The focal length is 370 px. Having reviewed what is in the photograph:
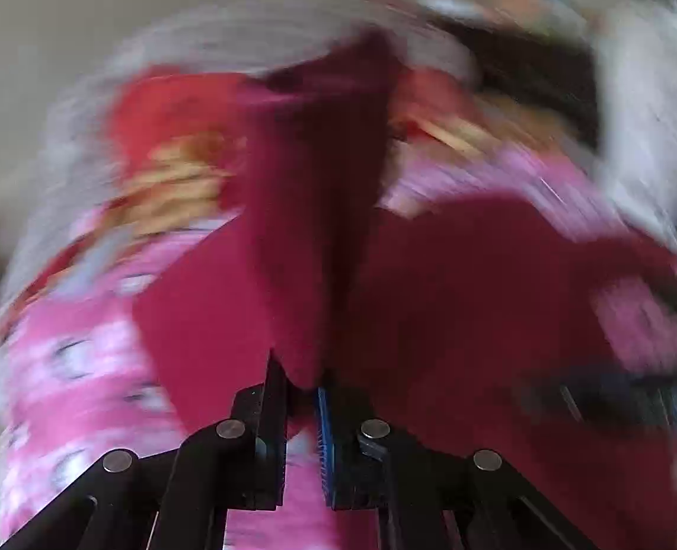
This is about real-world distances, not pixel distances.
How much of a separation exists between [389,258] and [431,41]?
3.445 ft

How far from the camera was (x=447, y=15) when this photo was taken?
1205 millimetres

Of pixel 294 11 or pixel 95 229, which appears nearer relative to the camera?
pixel 95 229

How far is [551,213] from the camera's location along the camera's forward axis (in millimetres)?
483

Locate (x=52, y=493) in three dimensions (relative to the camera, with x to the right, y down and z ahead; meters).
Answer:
(-0.242, 0.194, 0.202)

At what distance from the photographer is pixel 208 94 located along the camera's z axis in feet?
2.23

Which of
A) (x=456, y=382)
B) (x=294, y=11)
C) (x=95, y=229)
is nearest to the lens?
(x=456, y=382)

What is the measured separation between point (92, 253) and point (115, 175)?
0.47 m

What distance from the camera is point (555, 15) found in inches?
43.52

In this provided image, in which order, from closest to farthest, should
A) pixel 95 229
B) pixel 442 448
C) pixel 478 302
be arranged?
1. pixel 442 448
2. pixel 478 302
3. pixel 95 229

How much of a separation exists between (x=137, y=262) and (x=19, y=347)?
0.19 metres

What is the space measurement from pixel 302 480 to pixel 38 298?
1.245ft

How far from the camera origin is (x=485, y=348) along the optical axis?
0.33m

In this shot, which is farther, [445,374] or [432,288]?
[432,288]

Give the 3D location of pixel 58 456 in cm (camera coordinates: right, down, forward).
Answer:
(-24.5, 16.7, 22.8)

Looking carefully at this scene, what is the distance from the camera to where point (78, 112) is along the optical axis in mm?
667

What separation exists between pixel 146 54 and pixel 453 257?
34.09 inches

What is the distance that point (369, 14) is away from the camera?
0.92 m

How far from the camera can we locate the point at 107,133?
2.360 ft

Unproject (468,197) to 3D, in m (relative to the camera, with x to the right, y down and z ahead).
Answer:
(0.170, -0.099, 0.448)

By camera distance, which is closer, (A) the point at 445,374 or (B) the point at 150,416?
(B) the point at 150,416

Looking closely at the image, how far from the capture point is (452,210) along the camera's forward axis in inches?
17.08

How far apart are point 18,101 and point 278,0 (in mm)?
883
